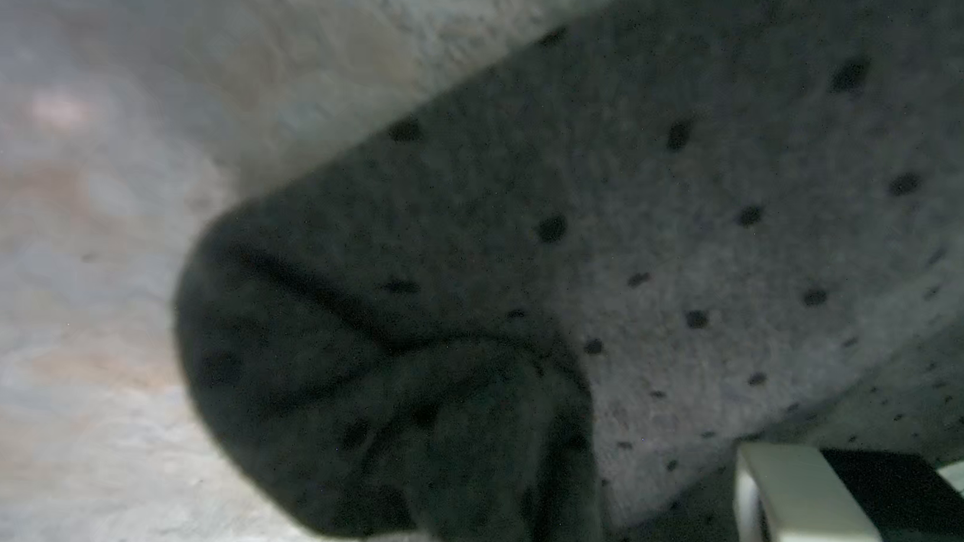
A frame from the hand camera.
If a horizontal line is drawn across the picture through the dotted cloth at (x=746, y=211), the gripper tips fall below it.
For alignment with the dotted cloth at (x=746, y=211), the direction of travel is right.
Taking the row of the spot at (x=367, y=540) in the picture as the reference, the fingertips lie above it.
